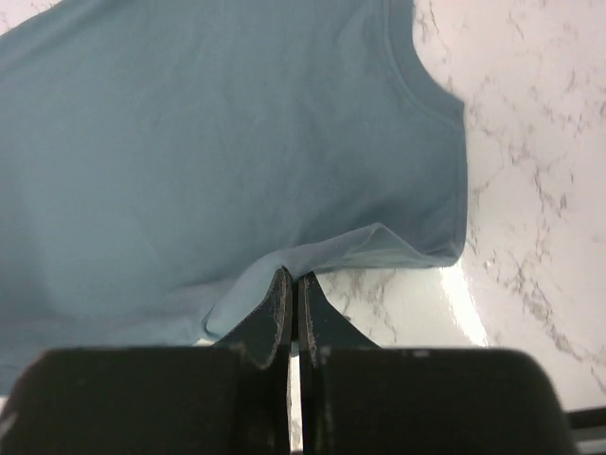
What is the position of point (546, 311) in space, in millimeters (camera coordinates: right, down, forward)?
(213, 72, 317)

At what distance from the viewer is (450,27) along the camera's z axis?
0.342 metres

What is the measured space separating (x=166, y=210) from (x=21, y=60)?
0.302 m

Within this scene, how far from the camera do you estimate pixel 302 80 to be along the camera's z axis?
0.380 metres

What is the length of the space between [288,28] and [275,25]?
1.6 centimetres

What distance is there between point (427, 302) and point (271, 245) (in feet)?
0.534

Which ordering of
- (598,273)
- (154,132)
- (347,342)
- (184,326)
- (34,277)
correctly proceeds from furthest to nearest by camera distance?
(34,277)
(154,132)
(184,326)
(598,273)
(347,342)

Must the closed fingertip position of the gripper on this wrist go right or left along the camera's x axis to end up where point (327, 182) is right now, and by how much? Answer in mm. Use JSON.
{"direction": "right", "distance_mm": 28}

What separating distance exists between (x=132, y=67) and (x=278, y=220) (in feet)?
0.855

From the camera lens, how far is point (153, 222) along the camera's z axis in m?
0.425

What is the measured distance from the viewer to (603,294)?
1.005 ft

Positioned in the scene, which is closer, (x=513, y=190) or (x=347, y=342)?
(x=347, y=342)

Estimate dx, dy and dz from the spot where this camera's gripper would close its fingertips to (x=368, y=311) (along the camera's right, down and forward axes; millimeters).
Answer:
(67, 60, 209)

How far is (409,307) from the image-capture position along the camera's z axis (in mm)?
348

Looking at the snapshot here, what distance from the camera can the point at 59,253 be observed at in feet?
1.514

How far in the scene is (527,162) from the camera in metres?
0.323

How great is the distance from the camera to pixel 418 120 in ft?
1.144

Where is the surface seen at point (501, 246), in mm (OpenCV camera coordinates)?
(178, 17, 328)

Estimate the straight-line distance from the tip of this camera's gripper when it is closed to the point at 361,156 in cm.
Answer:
24.0

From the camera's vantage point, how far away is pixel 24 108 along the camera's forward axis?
48.1 centimetres

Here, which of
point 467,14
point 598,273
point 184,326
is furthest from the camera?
point 184,326

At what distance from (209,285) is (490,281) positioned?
0.915 feet

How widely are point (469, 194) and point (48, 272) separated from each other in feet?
1.638

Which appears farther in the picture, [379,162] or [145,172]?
[145,172]

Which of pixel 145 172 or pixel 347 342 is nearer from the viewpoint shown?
pixel 347 342

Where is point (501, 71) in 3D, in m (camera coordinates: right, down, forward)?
(0.180, -0.141, 0.330)

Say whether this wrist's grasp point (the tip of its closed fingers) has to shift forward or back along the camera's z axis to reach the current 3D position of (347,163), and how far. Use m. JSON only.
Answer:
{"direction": "forward", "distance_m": 0.217}
